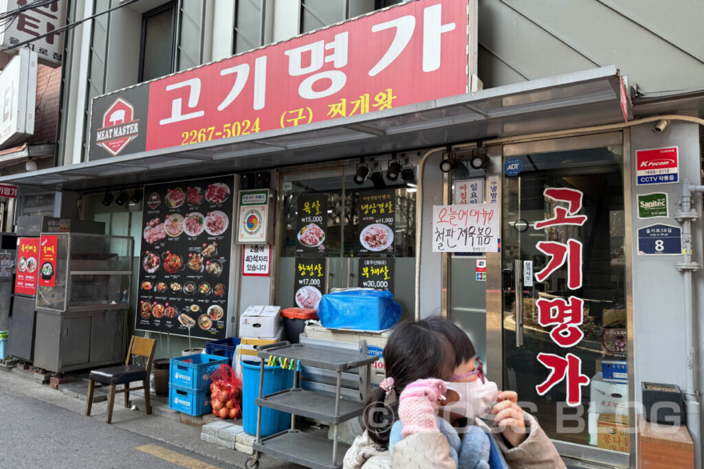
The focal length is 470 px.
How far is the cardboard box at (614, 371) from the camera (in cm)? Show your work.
Edges: (601, 371), (627, 371)
Real span ≈ 26.4 cm
Span in the image = 627 − 601 = 26 px
Distance from the camera = focal length × real span / span in the image = 470 × 26.4 / 26 = 477.2 cm
